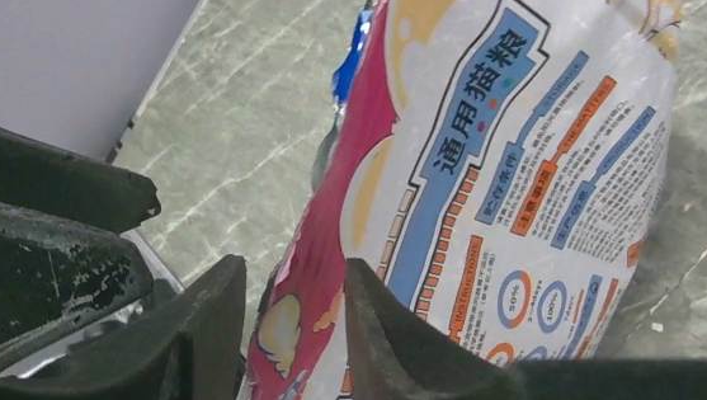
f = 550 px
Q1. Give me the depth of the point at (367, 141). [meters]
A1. 0.158 meters.

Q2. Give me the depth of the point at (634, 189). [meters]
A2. 0.263 meters.

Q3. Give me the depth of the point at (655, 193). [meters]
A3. 0.280 meters.

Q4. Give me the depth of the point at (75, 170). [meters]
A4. 0.151 meters.

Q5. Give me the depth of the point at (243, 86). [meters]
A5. 0.551 meters.

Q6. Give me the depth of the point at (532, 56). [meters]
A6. 0.189 meters.

